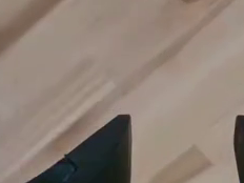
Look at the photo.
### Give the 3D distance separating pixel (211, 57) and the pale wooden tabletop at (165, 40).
Roughly 46 millimeters in a straight line.

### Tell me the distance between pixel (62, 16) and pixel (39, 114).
Approximately 92 millimeters.

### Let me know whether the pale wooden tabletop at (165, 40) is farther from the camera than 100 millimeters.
yes

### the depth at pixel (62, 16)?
It's roughly 295 millimeters from the lens.

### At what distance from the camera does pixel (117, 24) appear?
Approximately 298 millimeters.

